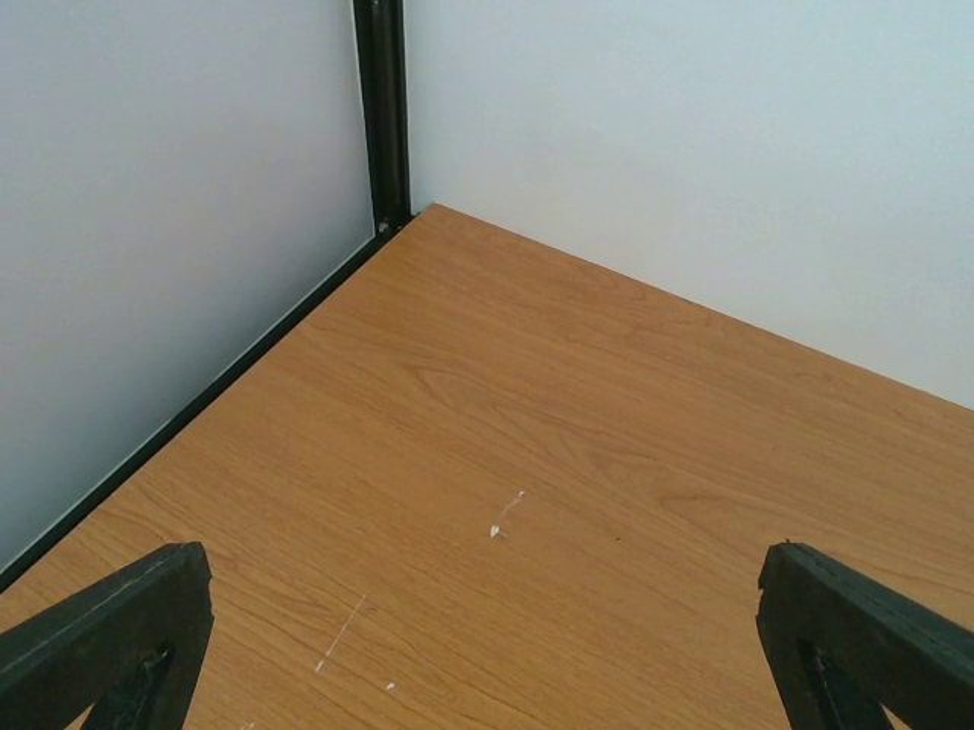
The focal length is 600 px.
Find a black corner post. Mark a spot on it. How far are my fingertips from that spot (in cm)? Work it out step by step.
Where the fingertips would meet: pixel (485, 582), depth: about 9.5 cm
Black corner post: pixel (381, 37), depth: about 49.2 cm
Ahead = object depth - fingertip depth = 49.2 - 9.5 = 39.7 cm
Right of the fingertips: about -8.4 cm
Down from the fingertips: about -31.0 cm
Total distance = sqrt(ahead^2 + right^2 + down^2) = sqrt(39.7^2 + (-8.4)^2 + (-31.0)^2) = 51.1 cm
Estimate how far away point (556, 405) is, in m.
0.448
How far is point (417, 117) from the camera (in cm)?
55.2
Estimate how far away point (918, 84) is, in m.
0.358
